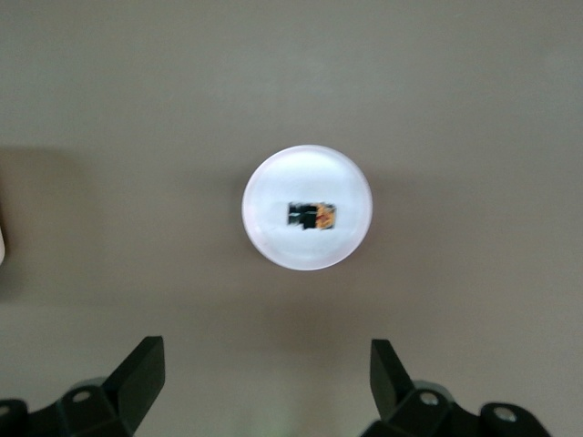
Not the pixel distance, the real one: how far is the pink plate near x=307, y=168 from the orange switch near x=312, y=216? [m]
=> About 0.069m.
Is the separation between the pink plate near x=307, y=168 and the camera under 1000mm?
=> Yes.
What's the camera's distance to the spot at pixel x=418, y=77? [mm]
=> About 474mm.
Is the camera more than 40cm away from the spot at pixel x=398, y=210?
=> Yes.
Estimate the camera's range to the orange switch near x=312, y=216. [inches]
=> About 20.4in.
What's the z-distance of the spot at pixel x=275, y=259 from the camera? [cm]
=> About 53.4cm.
